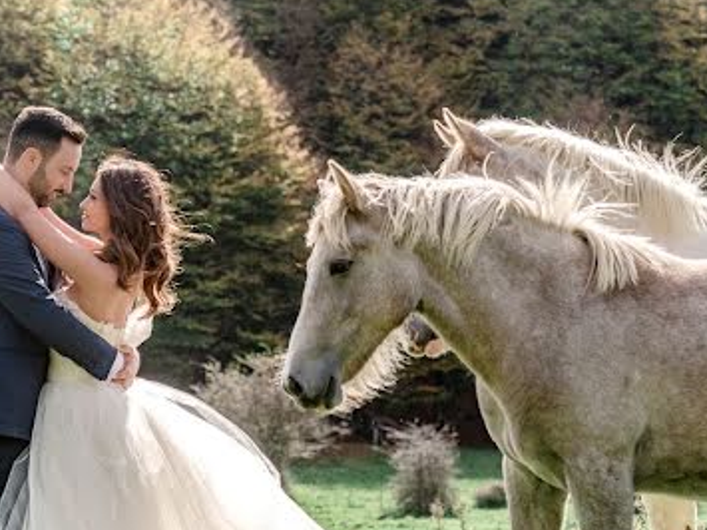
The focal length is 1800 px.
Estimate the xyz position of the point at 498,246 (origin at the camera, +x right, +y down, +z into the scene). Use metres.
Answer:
(0.63, -0.08, 7.84)

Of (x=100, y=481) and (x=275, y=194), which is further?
(x=275, y=194)

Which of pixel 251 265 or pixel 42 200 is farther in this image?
pixel 251 265

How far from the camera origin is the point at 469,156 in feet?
30.2

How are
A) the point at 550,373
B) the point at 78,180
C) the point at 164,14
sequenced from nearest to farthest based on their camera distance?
the point at 550,373, the point at 78,180, the point at 164,14

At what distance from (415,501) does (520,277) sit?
18.7 meters

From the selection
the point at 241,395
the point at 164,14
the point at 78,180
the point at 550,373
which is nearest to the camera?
the point at 550,373

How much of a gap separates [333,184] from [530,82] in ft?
149

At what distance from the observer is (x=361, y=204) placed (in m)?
7.68

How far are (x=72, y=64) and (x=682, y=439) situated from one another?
125 ft

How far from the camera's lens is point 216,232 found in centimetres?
4333

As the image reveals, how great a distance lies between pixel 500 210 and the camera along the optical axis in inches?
309

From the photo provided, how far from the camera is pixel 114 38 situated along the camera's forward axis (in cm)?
4435

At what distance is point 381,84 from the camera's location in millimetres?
50557

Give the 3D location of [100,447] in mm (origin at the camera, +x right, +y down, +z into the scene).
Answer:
(-1182, 851, 8426)

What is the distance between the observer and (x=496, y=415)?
830cm

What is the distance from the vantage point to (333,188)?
772cm

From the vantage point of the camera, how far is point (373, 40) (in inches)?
2129

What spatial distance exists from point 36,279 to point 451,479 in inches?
742

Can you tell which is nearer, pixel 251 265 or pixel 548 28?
pixel 251 265

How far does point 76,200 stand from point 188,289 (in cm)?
393

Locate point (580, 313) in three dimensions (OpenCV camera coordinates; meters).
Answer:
(0.98, 0.21, 7.77)

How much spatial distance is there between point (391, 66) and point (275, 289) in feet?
32.6
